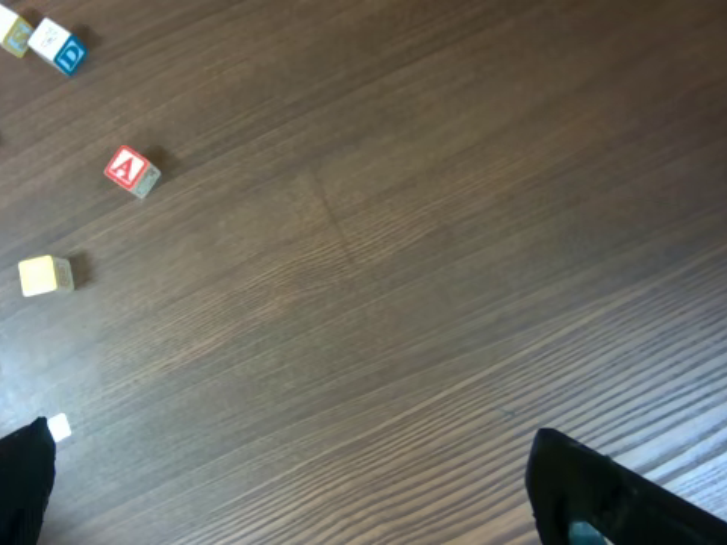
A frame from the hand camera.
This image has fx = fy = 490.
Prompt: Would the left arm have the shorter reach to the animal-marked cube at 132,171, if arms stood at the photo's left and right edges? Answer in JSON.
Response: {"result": "yes"}

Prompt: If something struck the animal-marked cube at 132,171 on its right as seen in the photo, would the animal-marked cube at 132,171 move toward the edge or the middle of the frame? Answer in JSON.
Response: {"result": "the edge"}

